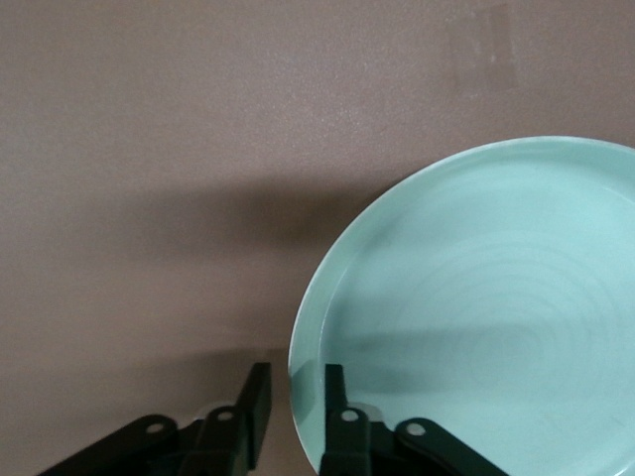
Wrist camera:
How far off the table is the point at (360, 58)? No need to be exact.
roughly 0 centimeters
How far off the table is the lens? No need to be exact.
roughly 15 centimeters
